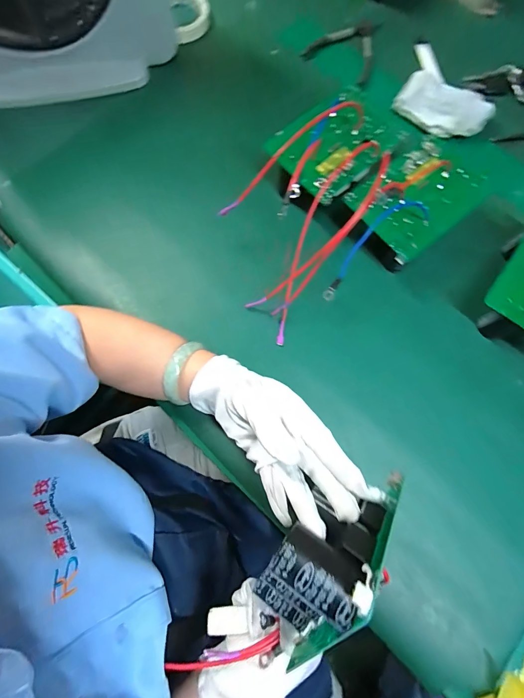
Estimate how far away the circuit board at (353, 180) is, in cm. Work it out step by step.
Edges: (244, 307), (463, 161)
Real size ≈ 32.1 cm
Size in pixels = √((463 − 244)² + (307 − 161)²) = 263 px
Focal length ≈ 320 px
Distance from the camera = focal length × real size / size in pixels = 320 × 32.1 / 263 = 39.1 cm
